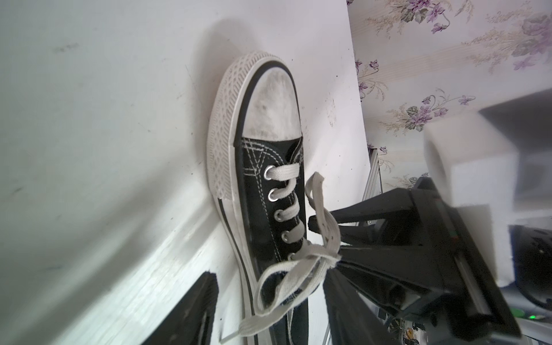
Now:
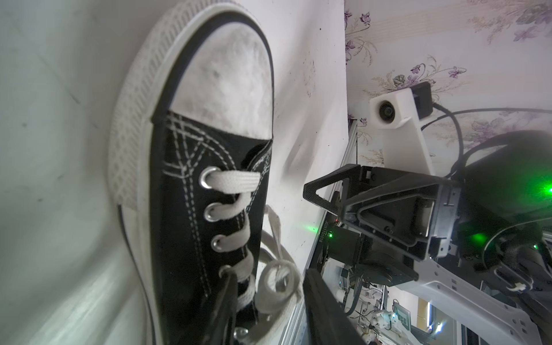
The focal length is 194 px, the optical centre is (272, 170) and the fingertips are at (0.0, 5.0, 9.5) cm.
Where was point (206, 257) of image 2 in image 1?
[272, 226]
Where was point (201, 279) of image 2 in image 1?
[275, 240]
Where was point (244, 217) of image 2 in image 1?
[294, 196]
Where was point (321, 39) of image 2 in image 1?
[338, 83]
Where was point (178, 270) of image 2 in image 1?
[260, 233]
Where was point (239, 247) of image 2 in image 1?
[293, 217]
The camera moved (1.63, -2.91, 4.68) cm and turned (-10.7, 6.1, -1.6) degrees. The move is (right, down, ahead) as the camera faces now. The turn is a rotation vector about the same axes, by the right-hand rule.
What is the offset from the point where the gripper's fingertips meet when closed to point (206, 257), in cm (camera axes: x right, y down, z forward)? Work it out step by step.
Match in image 1: (272, 226)
Lens distortion: small
With the camera's turn undone = (272, 226) rotated by (10.7, -6.1, 1.6) degrees = (251, 188)
Disparity in y = 188 - 257 = -69 px
Pixels from centre = 188 - 170 = 18 px
Depth = (focal length * move down - pixels from centre * move ahead) / disparity = (194 * (-2.91) - 18 * 4.68) / (-69) = (-564.54 - 84.24) / (-69) = -648.78 / (-69) = 9.4 cm
Right of the camera ~ -3.2 cm
Down from the camera ~ 4.0 cm
Offset = (right, down, depth) - fingertips = (-3.2, 4.0, 9.4) - (0.0, 5.0, 9.5) = (-3.2, -1.0, -0.1) cm
Between the fingers? maybe
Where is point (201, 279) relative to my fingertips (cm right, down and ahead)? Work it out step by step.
Match in image 1: (275, 240)
Lens distortion: small
With the camera's turn undone = (275, 240) rotated by (10.7, -6.1, 1.6) degrees = (253, 201)
Disparity in y = 201 - 279 = -78 px
Pixels from centre = 201 - 170 = 31 px
Depth = (focal length * move down - pixels from centre * move ahead) / disparity = (194 * (-2.91) - 31 * 4.68) / (-78) = (-564.54 - 145.08) / (-78) = -709.62 / (-78) = 9.1 cm
Right of the camera ~ -3.3 cm
Down from the camera ~ 4.8 cm
Offset = (right, down, depth) - fingertips = (-3.3, 4.8, 9.1) - (0.0, 5.0, 9.5) = (-3.3, -0.2, -0.4) cm
Between the fingers? maybe
